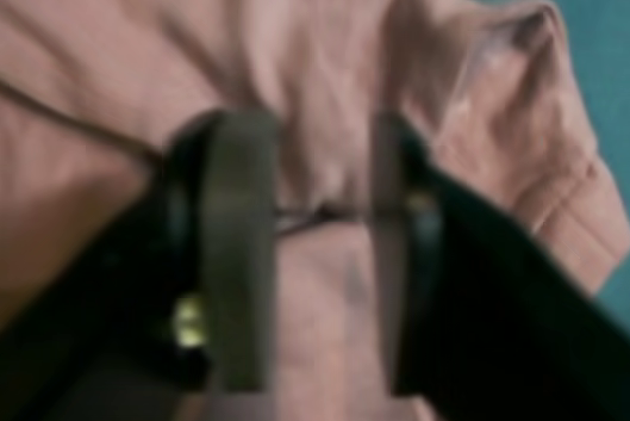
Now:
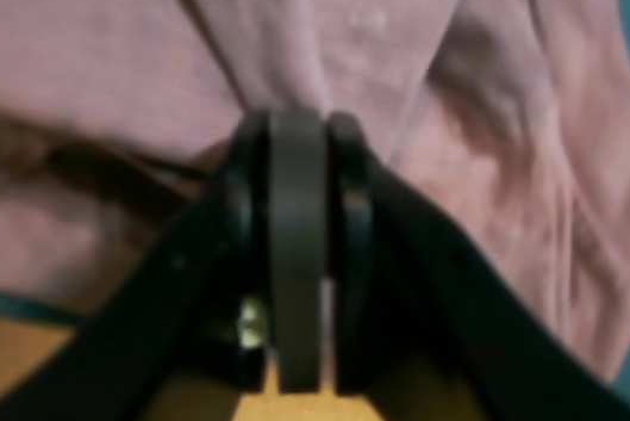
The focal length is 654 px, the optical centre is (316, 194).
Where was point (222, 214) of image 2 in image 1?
on the gripper
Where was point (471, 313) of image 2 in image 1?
on the gripper
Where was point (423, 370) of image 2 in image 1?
on the gripper
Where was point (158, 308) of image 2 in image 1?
on the gripper
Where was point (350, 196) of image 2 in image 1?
on the gripper
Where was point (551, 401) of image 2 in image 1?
on the gripper
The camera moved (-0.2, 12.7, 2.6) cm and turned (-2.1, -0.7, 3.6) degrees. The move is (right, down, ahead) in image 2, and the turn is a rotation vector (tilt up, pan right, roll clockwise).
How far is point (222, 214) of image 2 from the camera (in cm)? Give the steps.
Match in image 1: it moves with the camera, so can't triangulate
Depth by eye ≈ 8.9 cm
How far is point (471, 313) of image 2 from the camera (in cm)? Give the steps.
Match in image 1: it moves with the camera, so can't triangulate
Depth by eye ≈ 7.2 cm
